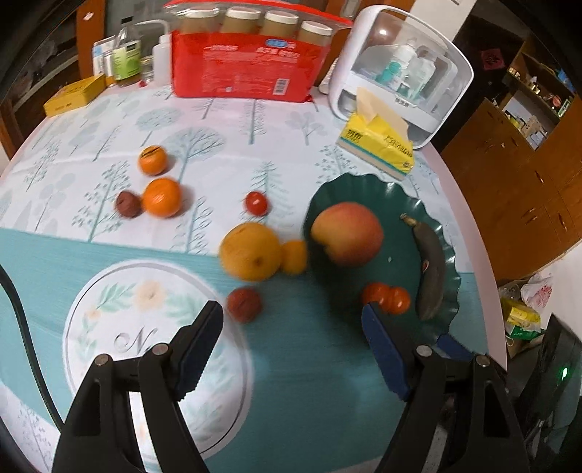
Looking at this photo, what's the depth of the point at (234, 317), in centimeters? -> 17.8 cm
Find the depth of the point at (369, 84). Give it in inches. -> 12.3 in
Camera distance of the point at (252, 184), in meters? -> 0.267 m
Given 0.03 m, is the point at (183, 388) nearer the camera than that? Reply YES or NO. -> NO
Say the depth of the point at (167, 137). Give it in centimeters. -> 27.2 cm
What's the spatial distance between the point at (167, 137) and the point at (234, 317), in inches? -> 11.0 in
